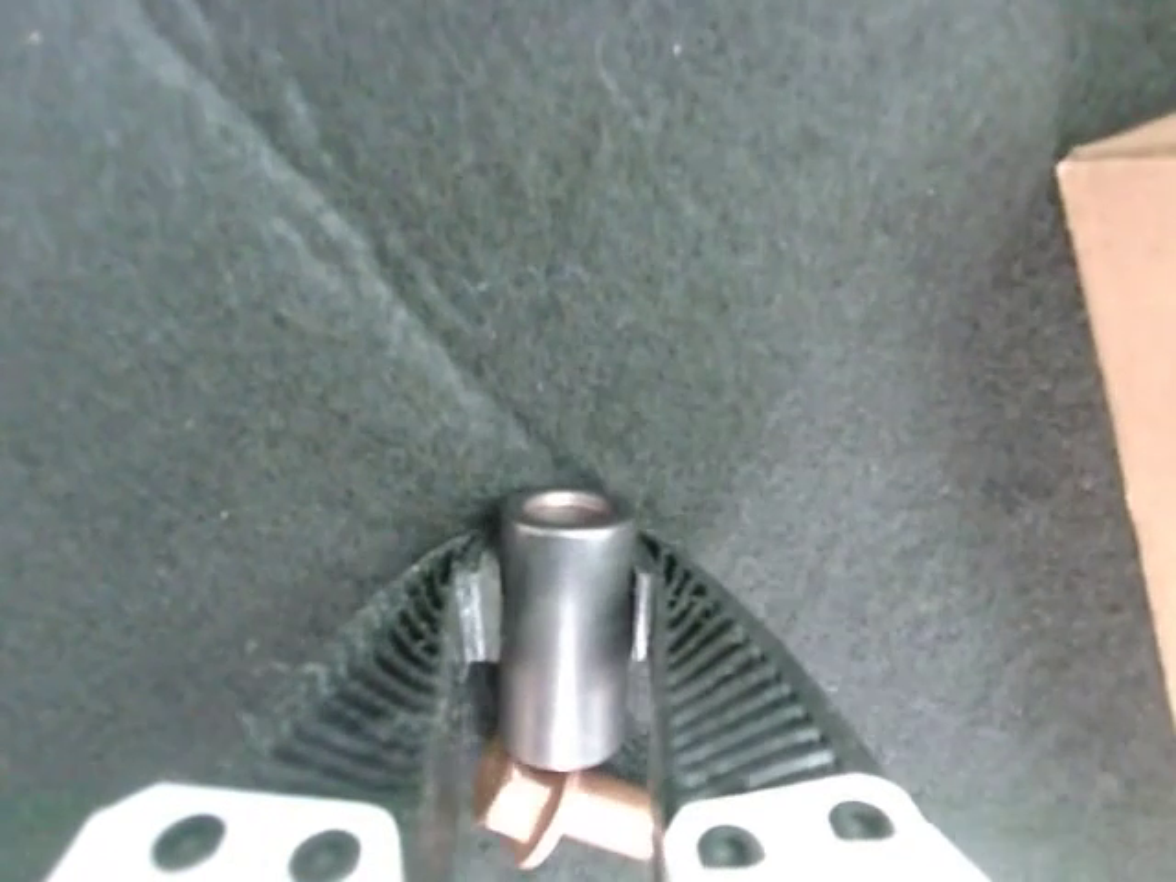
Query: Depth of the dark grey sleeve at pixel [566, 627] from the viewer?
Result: About 11.9 centimeters.
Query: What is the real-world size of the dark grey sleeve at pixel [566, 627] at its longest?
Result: It's about 4.2 centimeters long.
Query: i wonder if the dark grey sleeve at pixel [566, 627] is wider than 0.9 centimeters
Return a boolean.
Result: True
